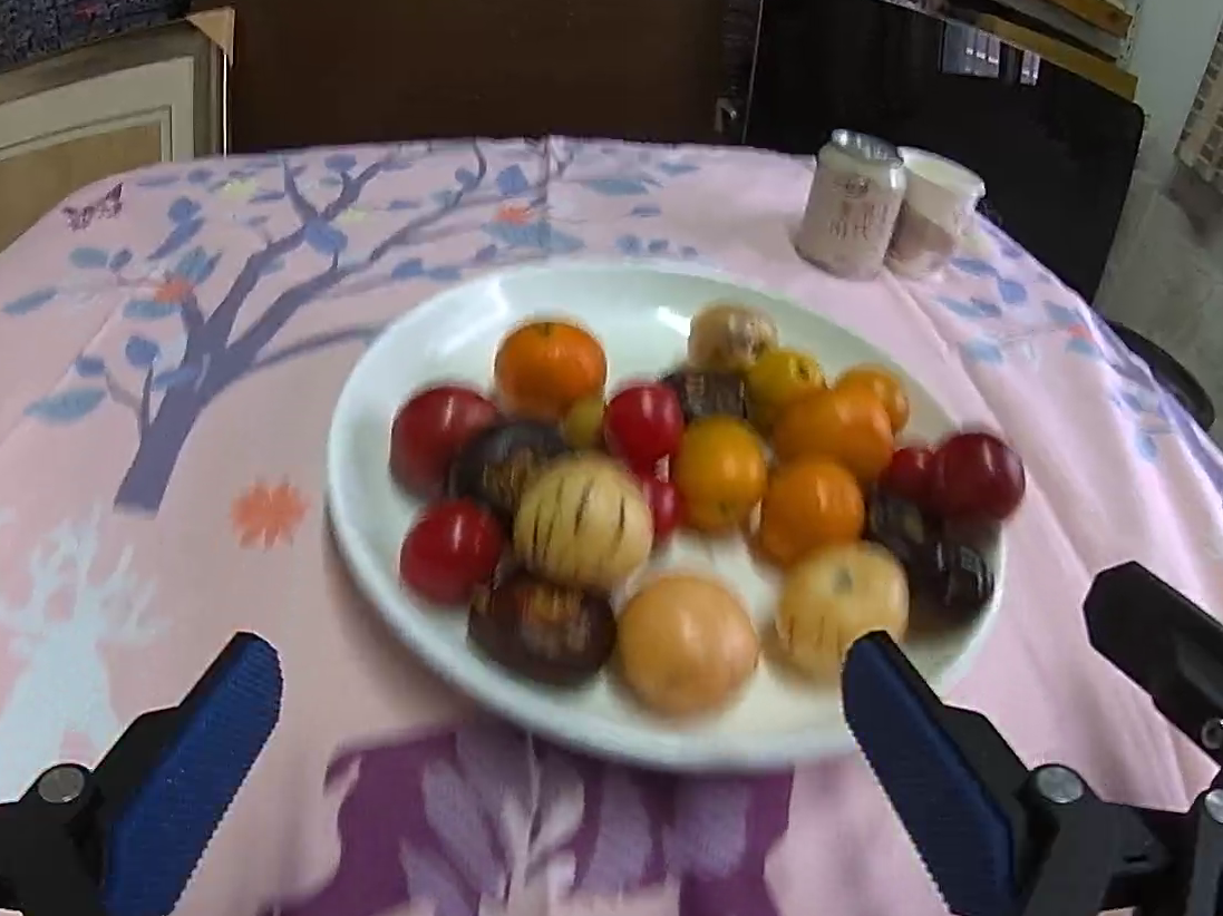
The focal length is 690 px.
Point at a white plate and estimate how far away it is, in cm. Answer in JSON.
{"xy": [634, 307], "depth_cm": 33.5}
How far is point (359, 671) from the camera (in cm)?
20.3
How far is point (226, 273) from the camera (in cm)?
36.9
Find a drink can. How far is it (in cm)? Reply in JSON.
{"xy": [857, 186], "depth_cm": 39.6}
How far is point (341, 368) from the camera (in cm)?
30.9
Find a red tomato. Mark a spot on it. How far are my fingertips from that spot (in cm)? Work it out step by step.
Where the fingertips would meet: at (557, 629), depth ~ 13.1 cm
Red tomato: at (455, 543), depth ~ 19.4 cm
Ahead = object depth - fingertip depth = 19.4 - 13.1 = 6.3 cm
Right of the fingertips ~ -3.0 cm
Down from the fingertips ~ -0.8 cm
Straight-line distance = sqrt(ahead**2 + right**2 + down**2) = sqrt(6.3**2 + (-3.0)**2 + (-0.8)**2) = 7.0 cm
